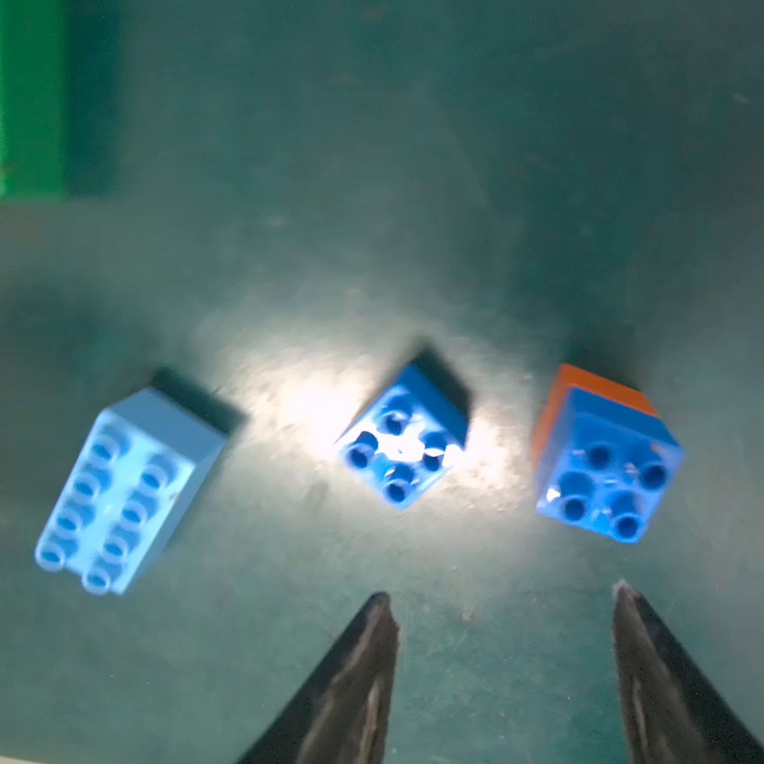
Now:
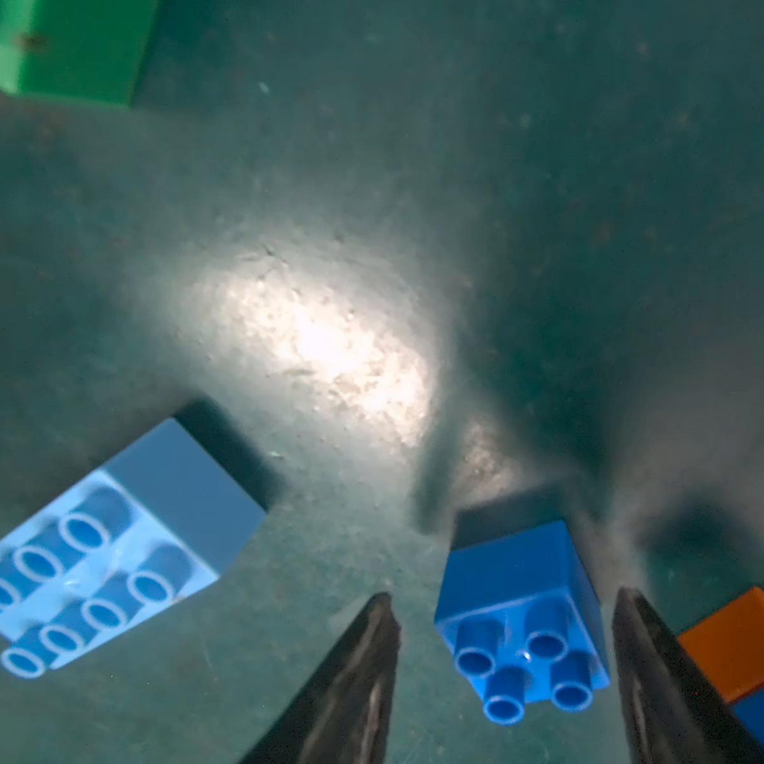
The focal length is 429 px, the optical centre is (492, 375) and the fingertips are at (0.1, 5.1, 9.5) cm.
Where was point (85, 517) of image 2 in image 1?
[98, 438]
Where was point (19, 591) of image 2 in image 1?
[77, 515]
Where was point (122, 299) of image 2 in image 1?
[97, 317]
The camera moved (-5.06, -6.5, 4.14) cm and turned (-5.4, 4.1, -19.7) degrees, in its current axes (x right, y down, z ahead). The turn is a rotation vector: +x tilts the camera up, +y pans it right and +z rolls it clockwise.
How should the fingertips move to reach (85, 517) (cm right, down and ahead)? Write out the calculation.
Match in image 1: (98, 438)
Lens distortion: small
With the camera's turn undone = (98, 438) rotated by (5.4, -4.1, 19.7) degrees = (44, 249)
Shift in y = 249 - 517 = -268 px
Pixels from centre = 249 - 375 = -126 px
Depth = (focal length * move down - pixels from centre * move ahead) / shift = (429 * (-6.5) - (-126) * 4.14) / (-268) = (-2788.5 - (-521.64)) / (-268) = -2266.86 / (-268) = 8.5 cm
Right of the camera: about -8.1 cm
Down from the camera: about 2.6 cm
Offset = (right, down, depth) - fingertips = (-8.1, 2.6, 8.5) - (0.1, 5.1, 9.5) = (-8.2, -2.5, -1.0) cm
Between the fingers? no
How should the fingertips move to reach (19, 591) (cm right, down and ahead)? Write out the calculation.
Match in image 1: (77, 515)
Lens distortion: small
With the camera's turn undone = (77, 515) rotated by (5.4, -4.1, 19.7) degrees = (0, 320)
Shift in y = 320 - 591 = -271 px
Pixels from centre = 320 - 375 = -55 px
Depth = (focal length * move down - pixels from centre * move ahead) / shift = (429 * (-6.5) - (-55) * 4.14) / (-271) = (-2788.5 - (-227.7)) / (-271) = -2560.8 / (-271) = 9.4 cm
Right of the camera: about -10.4 cm
Down from the camera: about 4.4 cm
Offset = (right, down, depth) - fingertips = (-10.4, 4.4, 9.4) - (0.1, 5.1, 9.5) = (-10.5, -0.7, -0.1) cm
Between the fingers? no
